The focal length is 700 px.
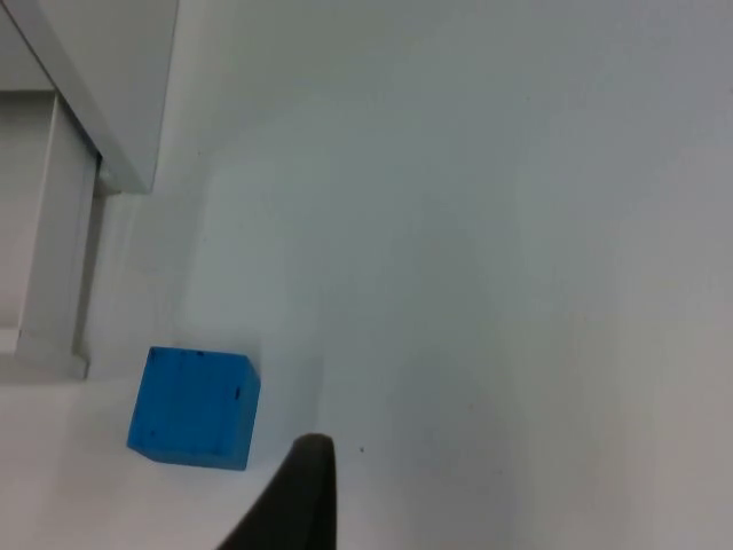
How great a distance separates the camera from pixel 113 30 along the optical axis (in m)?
0.392

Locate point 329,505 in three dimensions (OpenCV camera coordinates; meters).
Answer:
(-0.005, 0.031, 0.103)

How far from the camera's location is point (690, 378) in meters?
0.391

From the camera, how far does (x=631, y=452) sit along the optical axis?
375 millimetres

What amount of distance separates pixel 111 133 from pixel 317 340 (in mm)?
163

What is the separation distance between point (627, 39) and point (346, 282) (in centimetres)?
26.8

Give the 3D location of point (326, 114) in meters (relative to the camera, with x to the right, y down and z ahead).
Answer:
(-0.026, -0.122, 0.472)

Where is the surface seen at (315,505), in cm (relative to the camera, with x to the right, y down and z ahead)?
(-0.6, 2.8, 9.1)

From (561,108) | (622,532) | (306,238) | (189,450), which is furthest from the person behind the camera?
(561,108)

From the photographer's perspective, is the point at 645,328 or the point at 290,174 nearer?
the point at 645,328

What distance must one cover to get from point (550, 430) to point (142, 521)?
0.222 m

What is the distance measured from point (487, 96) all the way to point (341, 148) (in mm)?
106

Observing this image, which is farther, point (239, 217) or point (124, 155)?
point (239, 217)

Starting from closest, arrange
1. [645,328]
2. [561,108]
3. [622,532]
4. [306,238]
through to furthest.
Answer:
[622,532] → [645,328] → [306,238] → [561,108]

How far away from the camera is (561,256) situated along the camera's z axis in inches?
16.68

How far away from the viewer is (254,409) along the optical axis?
1.264ft

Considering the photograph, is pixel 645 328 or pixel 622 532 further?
pixel 645 328

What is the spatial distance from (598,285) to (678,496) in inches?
4.86

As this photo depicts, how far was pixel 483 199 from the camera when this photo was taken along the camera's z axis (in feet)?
1.448

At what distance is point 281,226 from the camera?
43.8 cm

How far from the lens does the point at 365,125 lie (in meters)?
0.467

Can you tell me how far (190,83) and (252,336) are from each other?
195 millimetres

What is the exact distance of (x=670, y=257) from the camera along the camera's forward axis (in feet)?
1.383
